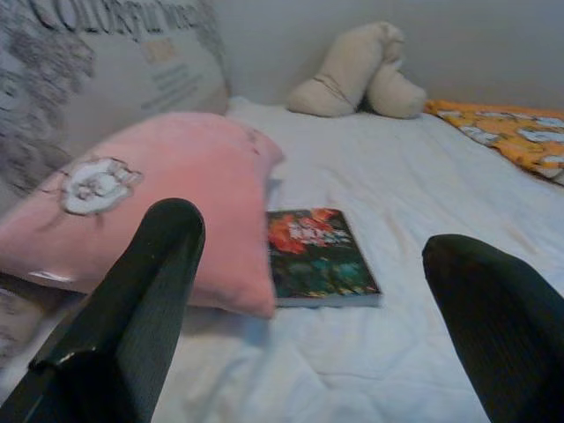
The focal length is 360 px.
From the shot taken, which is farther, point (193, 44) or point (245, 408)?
point (193, 44)

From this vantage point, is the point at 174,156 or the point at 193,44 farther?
the point at 193,44

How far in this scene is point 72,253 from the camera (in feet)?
0.985

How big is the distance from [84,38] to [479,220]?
694 mm

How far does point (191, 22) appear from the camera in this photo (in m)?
1.029

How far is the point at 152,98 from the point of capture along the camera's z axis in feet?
2.322

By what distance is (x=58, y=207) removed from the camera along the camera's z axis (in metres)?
0.313

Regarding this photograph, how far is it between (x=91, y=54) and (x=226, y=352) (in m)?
0.483

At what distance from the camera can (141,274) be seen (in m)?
0.068

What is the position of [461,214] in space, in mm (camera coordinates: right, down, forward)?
(313, 4, 635)

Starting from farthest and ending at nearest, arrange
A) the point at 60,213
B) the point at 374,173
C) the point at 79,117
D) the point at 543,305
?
1. the point at 374,173
2. the point at 79,117
3. the point at 60,213
4. the point at 543,305

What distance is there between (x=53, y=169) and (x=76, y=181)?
139 millimetres

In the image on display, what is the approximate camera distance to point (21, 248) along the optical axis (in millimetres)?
299

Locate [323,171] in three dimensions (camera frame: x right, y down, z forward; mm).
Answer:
(85, -88, 776)

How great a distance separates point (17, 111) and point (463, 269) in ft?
1.568

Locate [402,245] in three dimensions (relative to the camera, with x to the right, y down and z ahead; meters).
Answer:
(0.173, 0.048, 0.527)

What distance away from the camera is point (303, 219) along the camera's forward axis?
1.798ft

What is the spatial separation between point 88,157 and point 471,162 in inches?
33.23

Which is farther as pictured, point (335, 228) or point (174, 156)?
point (335, 228)

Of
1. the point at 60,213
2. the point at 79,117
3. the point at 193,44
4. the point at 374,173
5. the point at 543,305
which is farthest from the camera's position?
the point at 193,44

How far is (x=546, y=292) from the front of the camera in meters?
0.069

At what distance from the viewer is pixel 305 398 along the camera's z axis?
32.3cm

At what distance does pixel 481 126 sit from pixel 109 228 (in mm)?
1222
